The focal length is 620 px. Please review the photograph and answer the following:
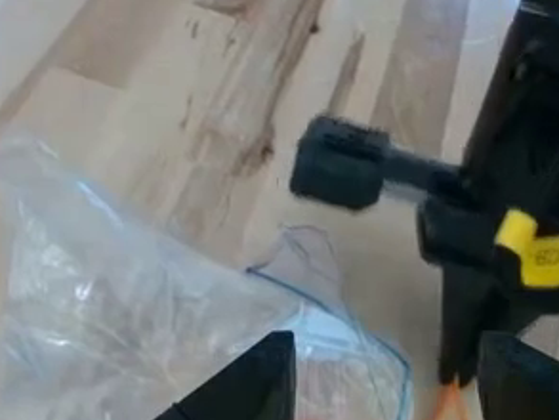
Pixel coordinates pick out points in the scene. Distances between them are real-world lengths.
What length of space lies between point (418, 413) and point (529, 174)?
122 mm

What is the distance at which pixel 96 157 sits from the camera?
0.317 meters

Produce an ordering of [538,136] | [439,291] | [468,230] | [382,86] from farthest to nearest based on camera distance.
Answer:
1. [382,86]
2. [439,291]
3. [468,230]
4. [538,136]

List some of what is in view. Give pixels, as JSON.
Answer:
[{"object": "clear bag", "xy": [136, 333]}]

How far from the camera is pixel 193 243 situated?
29.7cm

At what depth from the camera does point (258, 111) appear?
1.147 feet

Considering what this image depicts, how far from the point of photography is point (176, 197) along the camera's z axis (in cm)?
31.0

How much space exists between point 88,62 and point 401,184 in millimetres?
205

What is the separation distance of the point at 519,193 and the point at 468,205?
0.024 m

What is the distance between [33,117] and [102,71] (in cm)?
4.7

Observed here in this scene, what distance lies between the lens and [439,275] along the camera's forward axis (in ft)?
1.004

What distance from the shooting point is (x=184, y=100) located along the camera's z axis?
1.136 feet

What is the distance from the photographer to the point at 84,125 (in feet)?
1.073

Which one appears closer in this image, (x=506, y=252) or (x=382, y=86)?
(x=506, y=252)

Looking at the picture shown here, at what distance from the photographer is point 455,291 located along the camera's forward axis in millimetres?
244

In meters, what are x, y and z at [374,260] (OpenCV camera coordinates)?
(0.048, 0.026, 0.306)

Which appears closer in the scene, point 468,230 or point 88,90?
point 468,230

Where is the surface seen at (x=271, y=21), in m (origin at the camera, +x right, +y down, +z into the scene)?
(-0.004, -0.116, 0.392)
